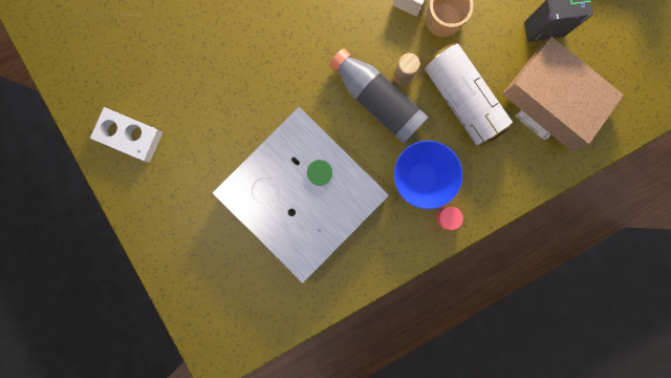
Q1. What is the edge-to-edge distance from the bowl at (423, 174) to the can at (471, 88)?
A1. About 4.0 cm.

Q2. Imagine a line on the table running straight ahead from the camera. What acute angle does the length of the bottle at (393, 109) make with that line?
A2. About 45°.

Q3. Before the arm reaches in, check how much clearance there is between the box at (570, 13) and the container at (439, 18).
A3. About 8.4 cm.

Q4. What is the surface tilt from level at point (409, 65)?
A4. About 0°.

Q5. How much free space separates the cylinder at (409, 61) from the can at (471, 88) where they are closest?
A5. About 1.2 cm.

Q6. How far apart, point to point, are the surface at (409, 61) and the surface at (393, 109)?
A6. About 6.4 cm.

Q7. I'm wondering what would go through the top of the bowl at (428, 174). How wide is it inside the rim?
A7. About 8.5 cm.

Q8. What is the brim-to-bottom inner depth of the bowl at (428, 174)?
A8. About 4.1 cm.

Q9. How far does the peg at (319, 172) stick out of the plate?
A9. About 0.6 cm.

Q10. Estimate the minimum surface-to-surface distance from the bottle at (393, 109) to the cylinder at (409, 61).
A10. About 1.3 cm.

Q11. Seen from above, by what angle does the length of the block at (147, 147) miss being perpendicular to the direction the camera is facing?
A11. About 23°.

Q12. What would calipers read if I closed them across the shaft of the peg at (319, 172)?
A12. About 3.3 cm.

